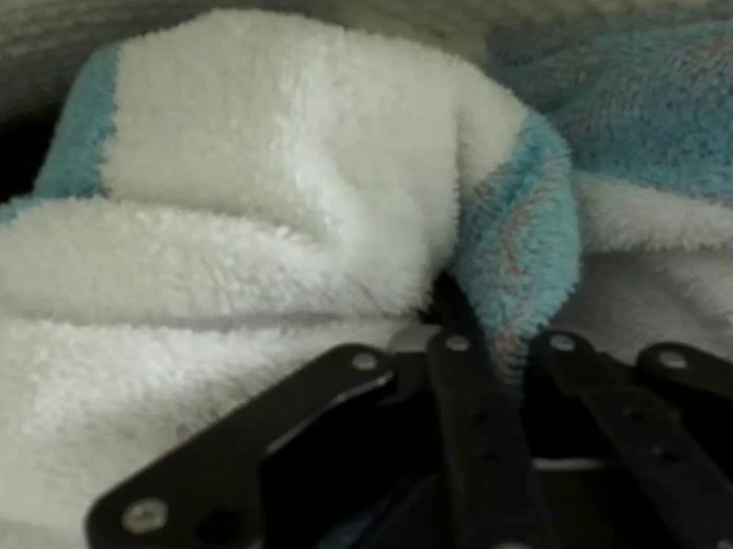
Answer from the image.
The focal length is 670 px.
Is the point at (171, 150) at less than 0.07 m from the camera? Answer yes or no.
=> no
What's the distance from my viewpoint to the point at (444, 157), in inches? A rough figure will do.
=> ~6 in
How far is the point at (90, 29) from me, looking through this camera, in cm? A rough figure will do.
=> ~18 cm
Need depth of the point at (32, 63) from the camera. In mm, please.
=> ~188 mm
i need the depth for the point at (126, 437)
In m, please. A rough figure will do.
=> ~0.11 m
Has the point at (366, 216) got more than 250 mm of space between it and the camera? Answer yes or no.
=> no
